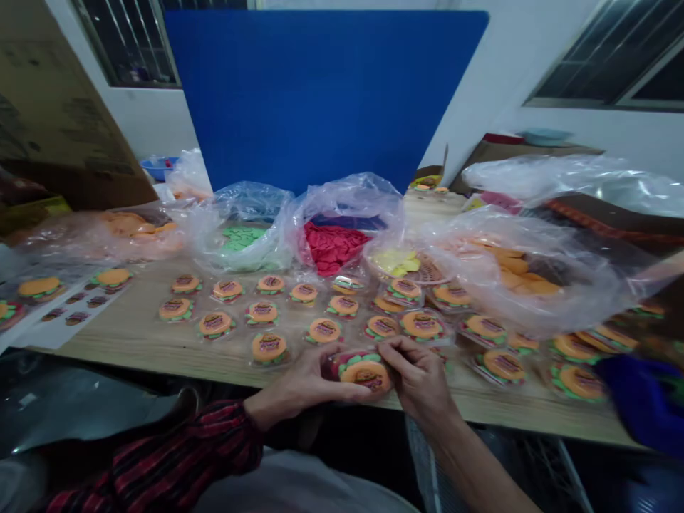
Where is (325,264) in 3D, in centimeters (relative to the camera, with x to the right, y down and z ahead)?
(-4.8, 2.7, 59.0)

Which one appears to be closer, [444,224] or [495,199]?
[444,224]

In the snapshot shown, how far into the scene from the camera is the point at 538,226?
60.2 centimetres

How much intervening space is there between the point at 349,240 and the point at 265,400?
1.667 feet

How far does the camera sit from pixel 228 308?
1.432ft

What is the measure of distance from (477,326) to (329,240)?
15.17 inches

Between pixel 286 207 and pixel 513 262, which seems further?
pixel 513 262

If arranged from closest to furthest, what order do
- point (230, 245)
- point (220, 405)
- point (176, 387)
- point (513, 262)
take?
point (220, 405) → point (230, 245) → point (513, 262) → point (176, 387)

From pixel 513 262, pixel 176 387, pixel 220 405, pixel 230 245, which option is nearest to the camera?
pixel 220 405

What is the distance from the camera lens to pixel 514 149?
1.66 meters

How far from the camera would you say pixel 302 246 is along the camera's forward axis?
536mm

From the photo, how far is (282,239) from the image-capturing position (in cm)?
52.9

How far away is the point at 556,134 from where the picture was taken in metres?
1.68

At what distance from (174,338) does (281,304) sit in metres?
0.22

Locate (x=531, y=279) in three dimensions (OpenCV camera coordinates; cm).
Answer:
(46.5, 7.7, 67.5)

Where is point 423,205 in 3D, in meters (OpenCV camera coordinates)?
(0.389, -0.340, 1.228)

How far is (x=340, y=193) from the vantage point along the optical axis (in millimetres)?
470

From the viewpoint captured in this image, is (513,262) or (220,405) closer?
(220,405)

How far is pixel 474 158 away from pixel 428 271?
150.9cm

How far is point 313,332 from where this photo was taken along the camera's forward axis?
410mm

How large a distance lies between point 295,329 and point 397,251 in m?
0.33

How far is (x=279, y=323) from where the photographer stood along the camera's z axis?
44.2 cm

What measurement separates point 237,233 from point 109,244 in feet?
1.07
